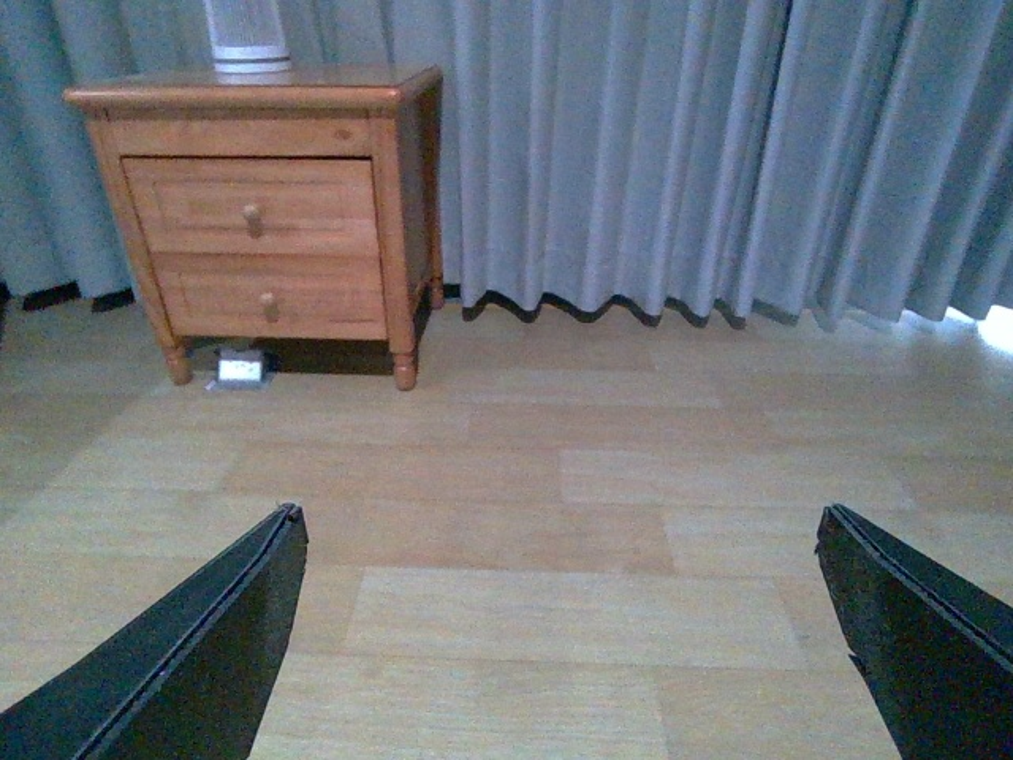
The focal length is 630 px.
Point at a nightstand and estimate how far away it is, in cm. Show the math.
Pixel: (273, 197)
Endpoints: (120, 229), (438, 227)
Apparent size = sqrt((438 - 120)^2 + (229 - 227)^2) = 318 px
Physical size: about 50.4 cm
Distance from the camera = focal length * physical size / apparent size = 630 * 50.4 / 318 = 99.8 cm
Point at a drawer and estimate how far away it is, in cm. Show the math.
Pixel: (198, 205)
Endpoints: (134, 206), (373, 209)
Apparent size = sqrt((373 - 134)^2 + (209 - 206)^2) = 239 px
Physical size: about 36.0 cm
Distance from the camera = focal length * physical size / apparent size = 630 * 36.0 / 239 = 94.9 cm
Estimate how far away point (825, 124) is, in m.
1.041
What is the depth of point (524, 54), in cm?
101.7
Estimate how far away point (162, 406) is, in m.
1.066
